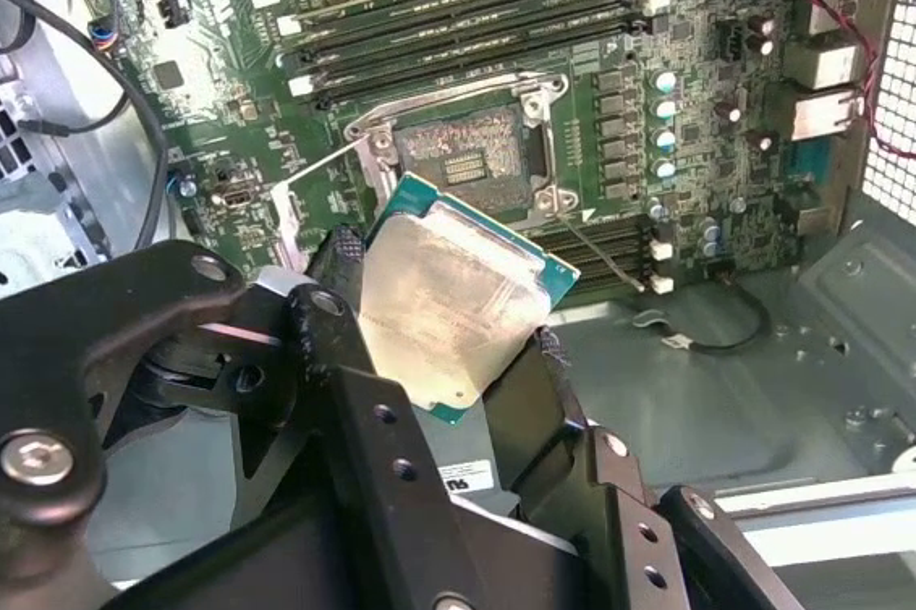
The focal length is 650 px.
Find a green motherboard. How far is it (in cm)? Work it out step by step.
Position in the image: (648, 110)
Edge pixels: (164, 127), (845, 127)
Span in pixels = 845 - 164 = 681 px
Physical span: about 29.8 cm
Distance = focal length * physical span / span in pixels = 650 * 29.8 / 681 = 28.4 cm
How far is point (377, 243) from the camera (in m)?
0.14
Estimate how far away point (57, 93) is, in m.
0.30
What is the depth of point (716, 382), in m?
0.29
